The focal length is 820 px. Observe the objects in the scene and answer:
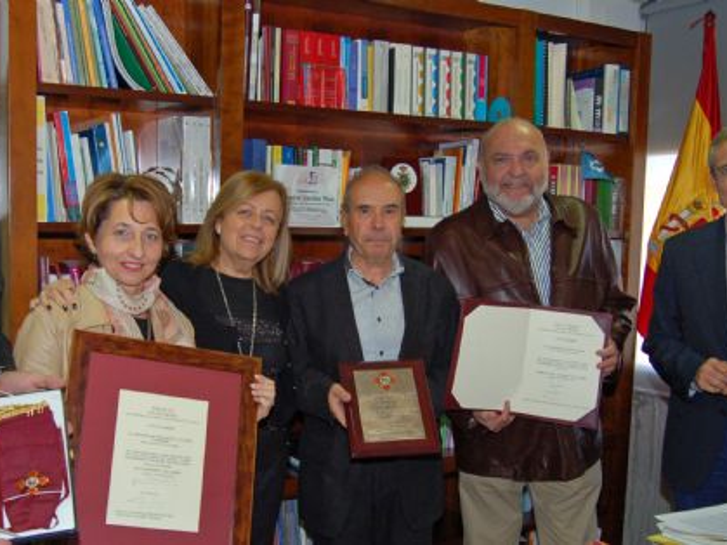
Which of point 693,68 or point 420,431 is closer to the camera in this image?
point 420,431

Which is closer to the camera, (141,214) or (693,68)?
(141,214)

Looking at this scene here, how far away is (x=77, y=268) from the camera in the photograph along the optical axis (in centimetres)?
304

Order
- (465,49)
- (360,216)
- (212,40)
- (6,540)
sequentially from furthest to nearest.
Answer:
(465,49) → (212,40) → (360,216) → (6,540)

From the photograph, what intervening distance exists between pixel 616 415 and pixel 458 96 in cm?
181

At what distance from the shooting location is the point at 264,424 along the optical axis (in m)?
2.63

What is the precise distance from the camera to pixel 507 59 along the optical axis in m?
3.99

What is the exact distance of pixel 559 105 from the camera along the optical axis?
13.7 ft

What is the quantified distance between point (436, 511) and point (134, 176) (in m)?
1.43

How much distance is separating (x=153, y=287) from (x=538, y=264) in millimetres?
1394

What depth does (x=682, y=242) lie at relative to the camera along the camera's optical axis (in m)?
2.97

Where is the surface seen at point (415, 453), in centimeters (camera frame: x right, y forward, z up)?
(15, 245, -54)

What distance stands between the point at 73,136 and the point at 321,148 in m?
1.22

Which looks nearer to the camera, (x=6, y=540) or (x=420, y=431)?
(x=6, y=540)

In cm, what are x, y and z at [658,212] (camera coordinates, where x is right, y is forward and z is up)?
(150, 430, 31)

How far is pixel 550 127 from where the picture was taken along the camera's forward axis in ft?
13.4

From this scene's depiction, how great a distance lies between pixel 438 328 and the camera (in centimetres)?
273

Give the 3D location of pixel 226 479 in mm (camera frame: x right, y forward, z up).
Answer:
(-353, 2082, -533)

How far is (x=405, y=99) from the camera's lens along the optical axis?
12.4ft

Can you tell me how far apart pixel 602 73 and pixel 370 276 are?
2181mm

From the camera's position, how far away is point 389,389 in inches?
97.0

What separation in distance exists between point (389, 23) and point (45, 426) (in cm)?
283

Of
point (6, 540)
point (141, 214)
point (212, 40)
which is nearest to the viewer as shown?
point (6, 540)
